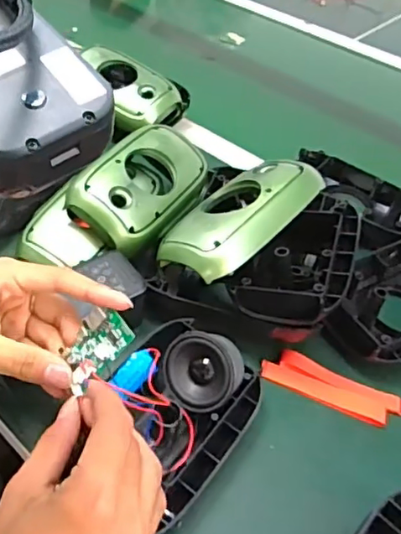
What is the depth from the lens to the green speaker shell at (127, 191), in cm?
55.1
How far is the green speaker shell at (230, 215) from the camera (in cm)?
48.5
